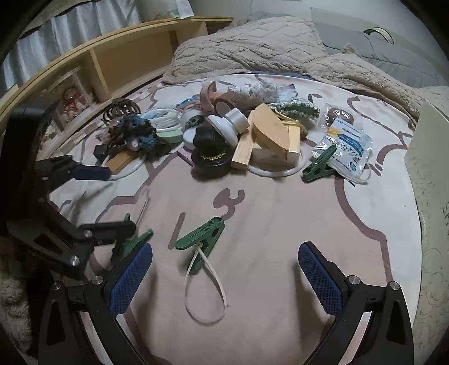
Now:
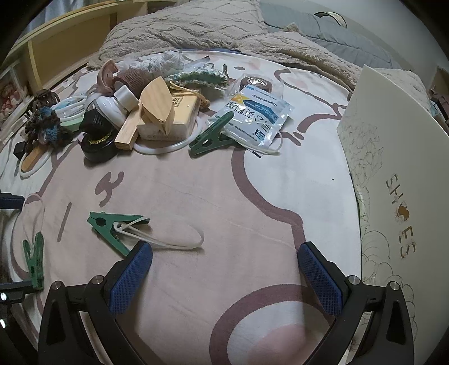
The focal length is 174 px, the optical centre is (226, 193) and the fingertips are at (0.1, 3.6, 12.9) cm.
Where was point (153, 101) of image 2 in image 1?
[268, 128]
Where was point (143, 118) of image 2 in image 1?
[258, 142]
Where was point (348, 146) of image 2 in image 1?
[414, 176]
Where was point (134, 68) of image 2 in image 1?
[235, 92]
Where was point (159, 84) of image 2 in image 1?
[267, 111]
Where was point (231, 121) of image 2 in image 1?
[333, 155]
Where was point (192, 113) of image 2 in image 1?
[299, 142]
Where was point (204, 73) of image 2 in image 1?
[302, 105]
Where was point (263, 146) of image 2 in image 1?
[355, 177]
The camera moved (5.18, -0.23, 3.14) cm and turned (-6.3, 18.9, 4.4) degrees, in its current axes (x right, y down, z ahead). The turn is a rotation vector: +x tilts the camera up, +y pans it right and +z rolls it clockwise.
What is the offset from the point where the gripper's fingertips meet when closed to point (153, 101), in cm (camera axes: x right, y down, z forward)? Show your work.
Same point in image 1: (268, 128)
Lens distortion: too large to triangulate
Estimated depth ≈ 13.8 cm
Right of the camera ≈ -7.0 cm
Down from the camera ≈ -8.8 cm
From the fingertips = (right, down, depth) - fingertips = (-7.0, -8.8, 13.8) - (0.1, 3.6, 12.9) = (-7.1, -12.4, 0.9) cm
Is that point where the fingertips would close? no
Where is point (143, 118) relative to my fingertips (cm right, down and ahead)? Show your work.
Same point in image 1: (258, 142)
Lens distortion: too large to triangulate
Estimated depth ≈ 14.7 cm
Right of the camera ≈ -8.2 cm
Down from the camera ≈ -7.4 cm
From the fingertips = (right, down, depth) - fingertips = (-8.2, -7.4, 14.7) - (0.1, 3.6, 12.9) = (-8.3, -11.0, 1.8) cm
Is that point where the fingertips would close? no
